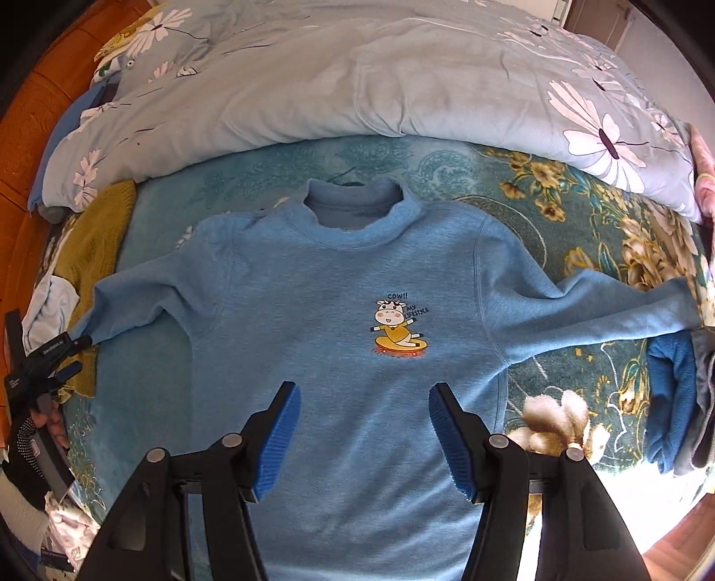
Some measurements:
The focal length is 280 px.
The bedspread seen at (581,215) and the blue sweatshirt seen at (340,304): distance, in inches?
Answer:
12.3
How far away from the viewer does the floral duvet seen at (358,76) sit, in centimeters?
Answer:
24.3
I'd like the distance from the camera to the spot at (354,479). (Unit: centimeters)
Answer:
20.8
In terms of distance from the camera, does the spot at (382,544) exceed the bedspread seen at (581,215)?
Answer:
No
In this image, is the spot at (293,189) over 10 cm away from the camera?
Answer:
Yes
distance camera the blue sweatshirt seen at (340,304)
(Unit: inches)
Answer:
9.5
